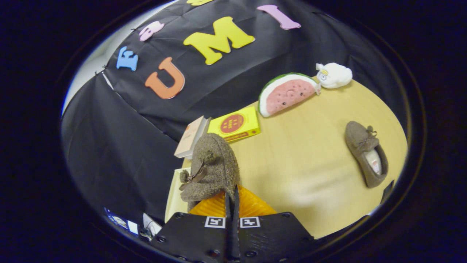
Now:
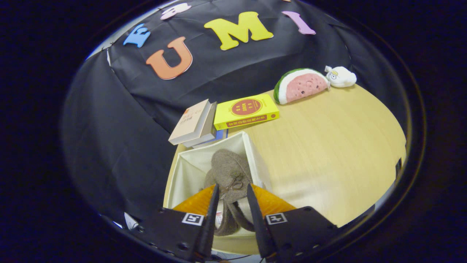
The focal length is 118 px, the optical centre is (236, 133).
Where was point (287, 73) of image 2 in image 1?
[268, 84]
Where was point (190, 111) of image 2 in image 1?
[190, 128]
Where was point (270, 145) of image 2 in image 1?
[248, 161]
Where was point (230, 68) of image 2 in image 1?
[219, 82]
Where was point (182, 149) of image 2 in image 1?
[186, 161]
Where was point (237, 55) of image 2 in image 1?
[224, 67]
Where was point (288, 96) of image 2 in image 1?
[268, 110]
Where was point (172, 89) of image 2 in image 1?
[174, 107]
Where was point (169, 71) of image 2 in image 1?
[168, 91]
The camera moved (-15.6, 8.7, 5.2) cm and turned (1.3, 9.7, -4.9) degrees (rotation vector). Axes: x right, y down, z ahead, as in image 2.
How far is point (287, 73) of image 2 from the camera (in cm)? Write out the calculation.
Match in image 1: (268, 84)
Lens distortion: too large to triangulate
Depth ~ 44.3 cm
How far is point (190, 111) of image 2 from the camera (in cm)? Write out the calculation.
Match in image 1: (190, 128)
Lens distortion: small
With the camera's turn undone = (190, 128) rotated by (-1.3, -9.7, 4.9) degrees = (166, 125)
Shift in x = 166 - 190 = -24 px
Pixels from centre = 166 - 236 = -70 px
Depth = (focal length * move right - pixels from centre * move ahead) / shift = (118 * (-15.6) - (-70) * 5.2) / (-24) = (-1840.8 - (-364)) / (-24) = -1476.8 / (-24) = 61.5 cm
